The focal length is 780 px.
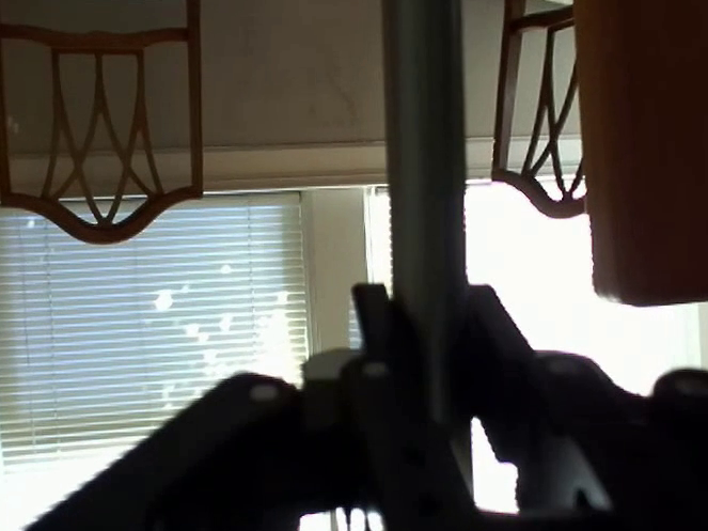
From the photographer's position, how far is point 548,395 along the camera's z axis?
0.401 ft

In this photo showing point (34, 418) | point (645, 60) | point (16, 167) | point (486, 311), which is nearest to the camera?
point (486, 311)

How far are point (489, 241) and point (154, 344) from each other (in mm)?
783

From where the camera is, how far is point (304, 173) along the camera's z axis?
1.662 meters

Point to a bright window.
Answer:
[335,269]

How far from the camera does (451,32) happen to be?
145 millimetres

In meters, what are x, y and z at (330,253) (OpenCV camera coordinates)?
(-0.053, -0.026, 1.712)

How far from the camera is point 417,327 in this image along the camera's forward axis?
0.501ft

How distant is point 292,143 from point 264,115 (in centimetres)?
8.3

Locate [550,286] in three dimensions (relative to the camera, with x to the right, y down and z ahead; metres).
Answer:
(0.447, 0.048, 1.851)

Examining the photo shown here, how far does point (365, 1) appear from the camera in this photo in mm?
1681

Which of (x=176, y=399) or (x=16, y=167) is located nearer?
(x=16, y=167)

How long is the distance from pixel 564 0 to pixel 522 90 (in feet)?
0.638

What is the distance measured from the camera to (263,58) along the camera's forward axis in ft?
5.339

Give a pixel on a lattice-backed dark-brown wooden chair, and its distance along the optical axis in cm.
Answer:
[95, 42], 143.6 cm

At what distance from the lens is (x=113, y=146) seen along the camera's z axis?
4.982 ft

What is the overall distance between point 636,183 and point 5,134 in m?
1.397

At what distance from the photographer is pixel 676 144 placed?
0.335m

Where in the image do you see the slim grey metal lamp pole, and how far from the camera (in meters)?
(424, 77), 0.145 meters

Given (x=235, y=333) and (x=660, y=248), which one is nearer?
(x=660, y=248)
